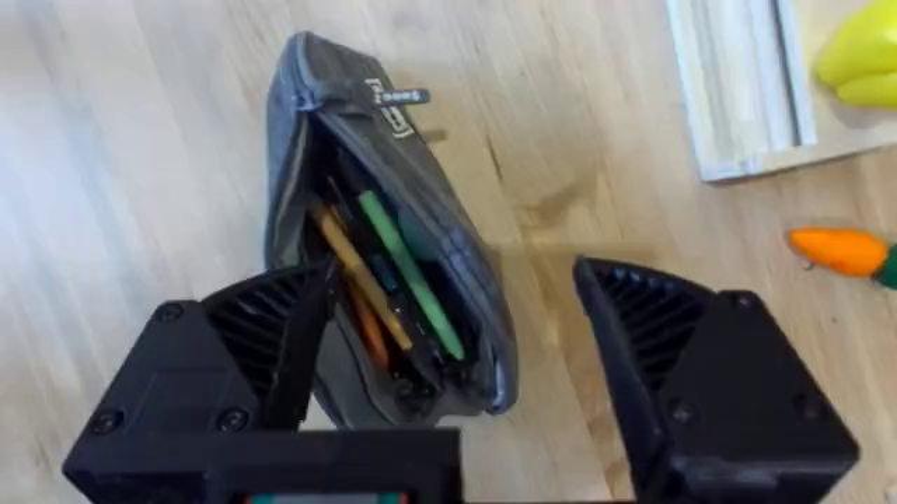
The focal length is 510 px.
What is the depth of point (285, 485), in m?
0.09
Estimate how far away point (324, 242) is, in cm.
28.9
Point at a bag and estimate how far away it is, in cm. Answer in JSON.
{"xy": [351, 210], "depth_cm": 29.0}
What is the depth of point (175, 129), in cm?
32.5
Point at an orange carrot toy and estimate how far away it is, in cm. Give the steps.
Location: (841, 252)
Edge pixels: (837, 273), (850, 230)
Size in the image = √((850 − 837)² + (273 − 230)²) = 45 px
Physical size ≈ 2.8 cm
Distance = focal length × physical size / size in the image = 510 × 2.8 / 45 = 31.7 cm
